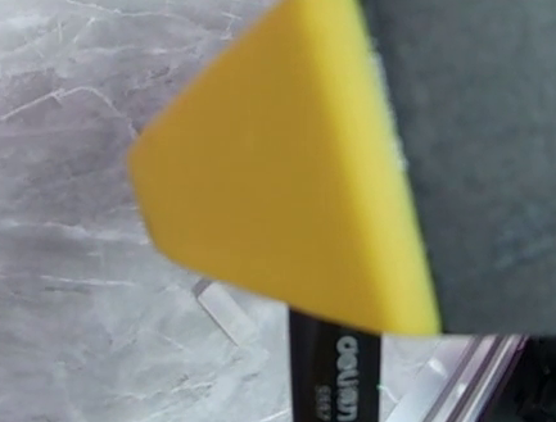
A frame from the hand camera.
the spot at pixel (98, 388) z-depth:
25.6 centimetres.
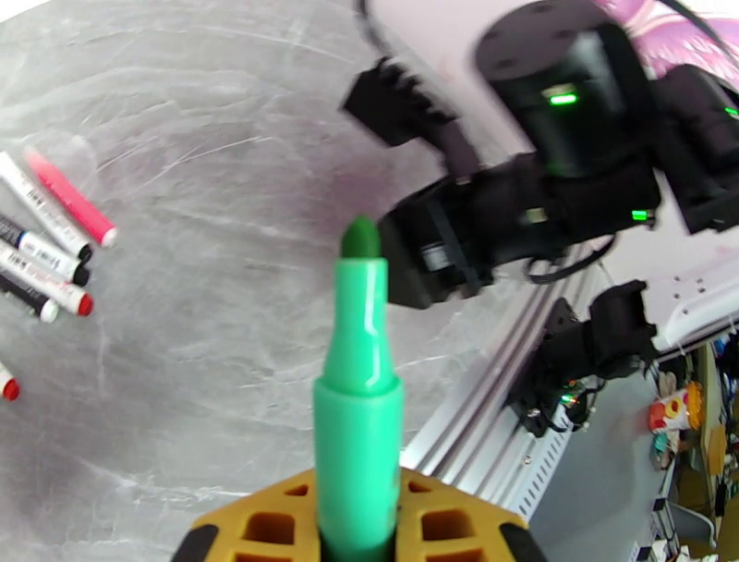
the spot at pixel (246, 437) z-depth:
23.7 centimetres.
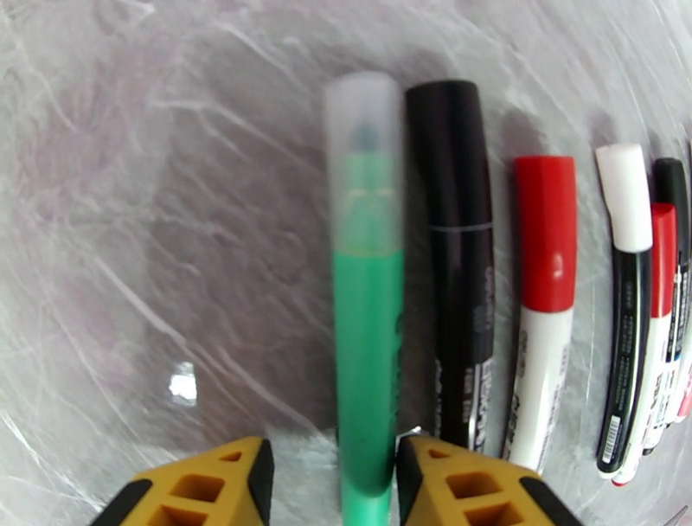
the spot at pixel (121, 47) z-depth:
6.4 centimetres.
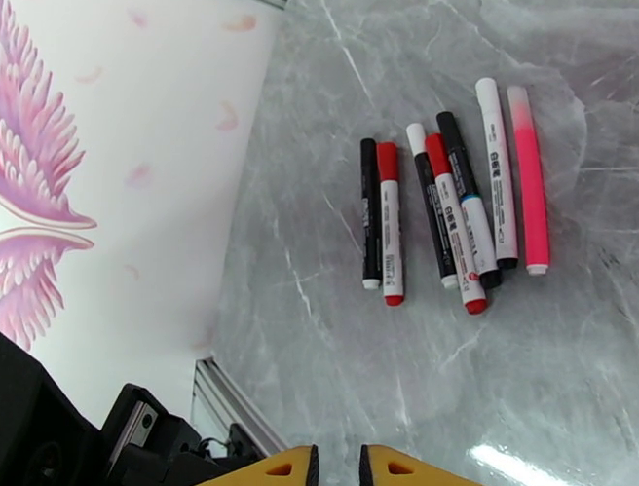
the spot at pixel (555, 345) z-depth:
21.8 centimetres.
